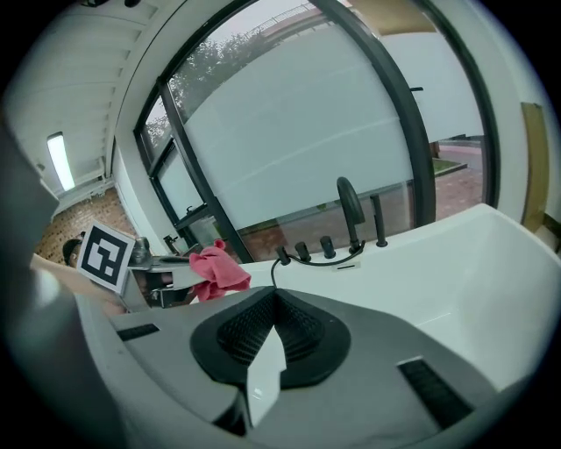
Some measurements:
viewer distance to the cloth = 18cm.
the spot at (322, 224) depth = 101cm.
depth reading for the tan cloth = Can't see any tan cloth.
